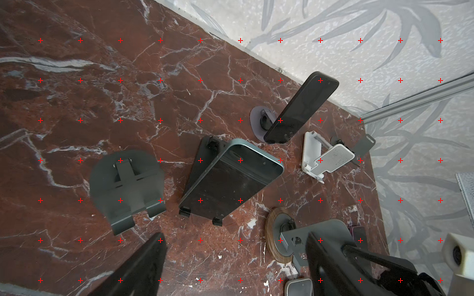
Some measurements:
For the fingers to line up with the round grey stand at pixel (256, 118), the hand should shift five centimetres right.
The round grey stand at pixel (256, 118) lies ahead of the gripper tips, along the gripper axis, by thirty centimetres.
